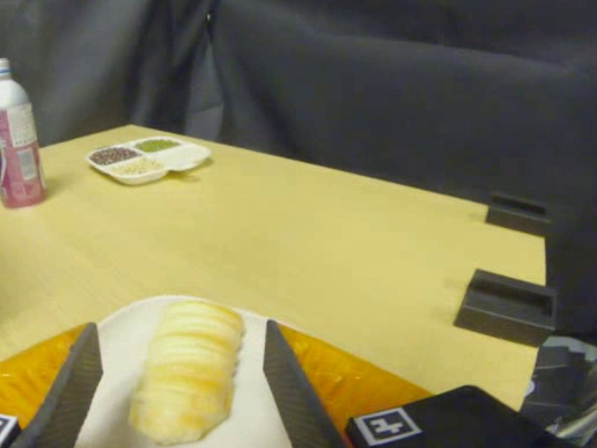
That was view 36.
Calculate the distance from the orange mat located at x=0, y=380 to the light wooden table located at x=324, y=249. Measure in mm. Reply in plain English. 267 mm or so.
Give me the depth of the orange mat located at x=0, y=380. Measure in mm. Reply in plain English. About 78 mm from the camera.
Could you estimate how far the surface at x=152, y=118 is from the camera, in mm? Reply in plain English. Around 795 mm.
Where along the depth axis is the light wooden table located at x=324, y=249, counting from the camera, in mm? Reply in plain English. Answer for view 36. The depth is 321 mm.
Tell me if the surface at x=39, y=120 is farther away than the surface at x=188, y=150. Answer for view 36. Yes
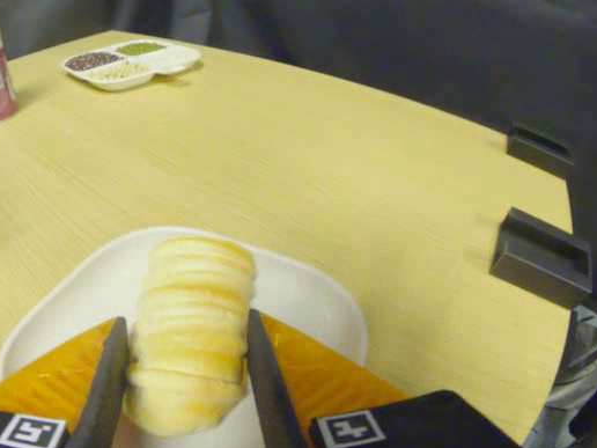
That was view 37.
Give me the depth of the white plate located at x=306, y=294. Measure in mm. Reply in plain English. That's 174 mm.
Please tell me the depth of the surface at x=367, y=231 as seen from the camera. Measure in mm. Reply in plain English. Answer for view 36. 350 mm from the camera.
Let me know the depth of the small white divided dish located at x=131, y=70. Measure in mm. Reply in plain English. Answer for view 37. Somewhere near 347 mm.
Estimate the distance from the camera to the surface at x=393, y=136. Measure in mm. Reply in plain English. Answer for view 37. The surface at x=393, y=136 sits about 327 mm away.
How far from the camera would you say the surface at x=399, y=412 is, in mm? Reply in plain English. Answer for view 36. I'd say 82 mm.
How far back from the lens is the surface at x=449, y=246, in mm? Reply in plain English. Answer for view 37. About 229 mm.
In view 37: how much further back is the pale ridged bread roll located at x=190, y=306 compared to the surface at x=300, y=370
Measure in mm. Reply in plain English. Just about 30 mm.
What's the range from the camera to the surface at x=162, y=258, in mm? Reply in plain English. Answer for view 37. I'd estimate 158 mm.
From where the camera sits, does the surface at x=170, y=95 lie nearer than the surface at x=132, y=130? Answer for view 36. No
